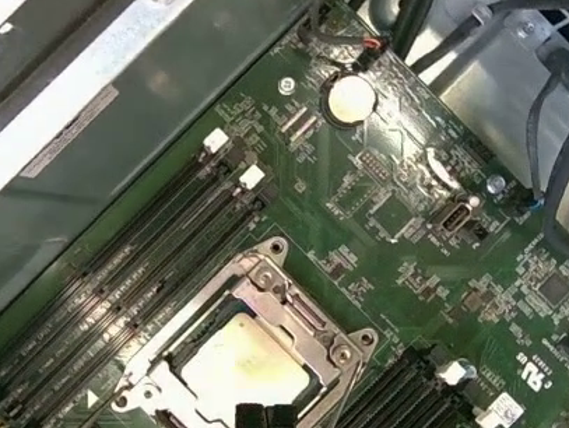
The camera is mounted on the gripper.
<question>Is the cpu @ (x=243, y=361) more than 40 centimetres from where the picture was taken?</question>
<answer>Nope.</answer>
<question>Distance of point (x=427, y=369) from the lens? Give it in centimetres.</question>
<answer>I'd estimate 24.1 centimetres.</answer>
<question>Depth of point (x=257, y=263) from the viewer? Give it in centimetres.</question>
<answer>About 23.3 centimetres.</answer>
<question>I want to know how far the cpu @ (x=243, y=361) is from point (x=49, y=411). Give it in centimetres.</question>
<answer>About 8.6 centimetres.</answer>
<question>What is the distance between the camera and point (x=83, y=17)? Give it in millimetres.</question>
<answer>Looks like 86 millimetres.</answer>
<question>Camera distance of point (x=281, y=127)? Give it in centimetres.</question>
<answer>24.0 centimetres from the camera.</answer>
